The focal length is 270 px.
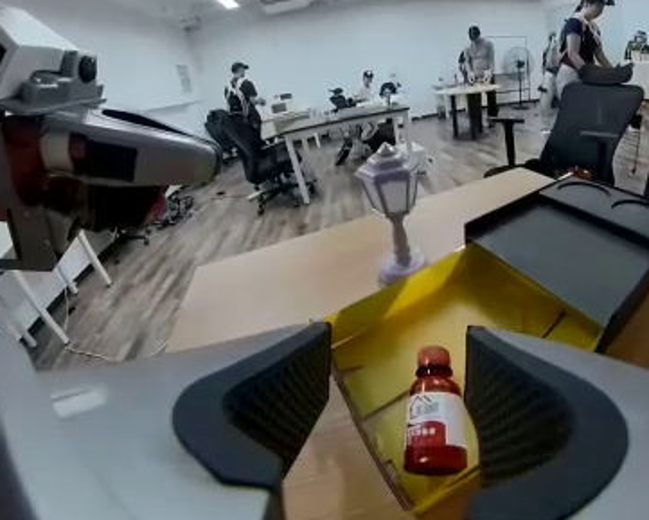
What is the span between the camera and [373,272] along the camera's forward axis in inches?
17.01

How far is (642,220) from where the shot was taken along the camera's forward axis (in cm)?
19.6

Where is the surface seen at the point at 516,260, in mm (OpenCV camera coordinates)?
(222, 9, 270)

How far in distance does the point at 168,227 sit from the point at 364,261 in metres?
3.79

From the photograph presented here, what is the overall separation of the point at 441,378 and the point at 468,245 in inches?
7.23

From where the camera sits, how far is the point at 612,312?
16.5 centimetres

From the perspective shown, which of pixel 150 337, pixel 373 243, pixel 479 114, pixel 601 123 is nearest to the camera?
pixel 373 243

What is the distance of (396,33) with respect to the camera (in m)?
4.47

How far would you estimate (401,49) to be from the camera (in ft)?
15.28

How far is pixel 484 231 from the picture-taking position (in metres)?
0.32

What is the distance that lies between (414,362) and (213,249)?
2648mm

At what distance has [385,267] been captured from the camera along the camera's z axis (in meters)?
0.39

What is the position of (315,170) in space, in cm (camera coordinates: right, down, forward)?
(-16.5, -132.3, 394.5)

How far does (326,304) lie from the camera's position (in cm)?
40.7

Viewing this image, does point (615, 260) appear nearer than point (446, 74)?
Yes

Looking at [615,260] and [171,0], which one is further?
[171,0]

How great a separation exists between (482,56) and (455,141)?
1593 millimetres

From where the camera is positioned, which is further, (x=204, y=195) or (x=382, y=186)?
(x=204, y=195)

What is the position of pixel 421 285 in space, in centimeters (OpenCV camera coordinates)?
(12.0, 3.5, 33.1)

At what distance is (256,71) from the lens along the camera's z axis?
5165 millimetres

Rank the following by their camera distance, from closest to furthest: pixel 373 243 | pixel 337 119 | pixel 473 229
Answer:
pixel 473 229 < pixel 373 243 < pixel 337 119

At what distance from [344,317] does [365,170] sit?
173mm

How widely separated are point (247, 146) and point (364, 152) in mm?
1937
